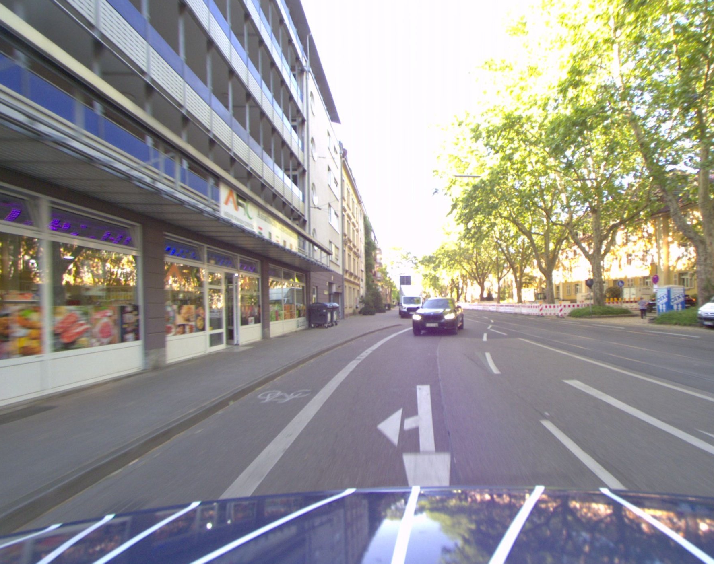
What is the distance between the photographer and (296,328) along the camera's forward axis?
18.8 meters

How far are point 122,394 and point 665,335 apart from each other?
19275mm

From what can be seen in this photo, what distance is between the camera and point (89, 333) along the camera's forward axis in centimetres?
699

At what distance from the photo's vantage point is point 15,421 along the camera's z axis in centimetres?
562

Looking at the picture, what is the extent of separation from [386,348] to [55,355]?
8.79 metres

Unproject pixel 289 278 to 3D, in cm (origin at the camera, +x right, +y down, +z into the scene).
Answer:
(-302, -13, 1865)

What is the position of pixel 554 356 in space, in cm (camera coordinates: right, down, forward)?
(594, 221, 1000)

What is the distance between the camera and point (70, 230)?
822cm

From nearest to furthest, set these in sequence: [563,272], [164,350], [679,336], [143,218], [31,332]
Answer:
[31,332], [143,218], [164,350], [679,336], [563,272]

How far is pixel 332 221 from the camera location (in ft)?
94.4

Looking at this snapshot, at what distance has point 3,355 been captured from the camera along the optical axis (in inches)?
225

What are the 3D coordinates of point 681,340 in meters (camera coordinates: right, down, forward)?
(12.60, 2.22, 12.21)

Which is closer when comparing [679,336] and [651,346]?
[651,346]

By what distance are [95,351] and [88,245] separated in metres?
2.44

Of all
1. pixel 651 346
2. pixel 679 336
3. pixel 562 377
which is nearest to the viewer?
pixel 562 377

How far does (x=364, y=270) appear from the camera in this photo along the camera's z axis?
5009 centimetres

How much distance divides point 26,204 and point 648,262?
158ft

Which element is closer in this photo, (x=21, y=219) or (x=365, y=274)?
(x=21, y=219)

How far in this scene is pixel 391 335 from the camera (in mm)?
17696

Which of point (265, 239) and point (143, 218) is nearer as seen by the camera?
point (143, 218)

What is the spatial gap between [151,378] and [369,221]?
48654 millimetres

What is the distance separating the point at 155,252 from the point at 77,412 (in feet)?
11.9

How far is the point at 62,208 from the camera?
657 centimetres
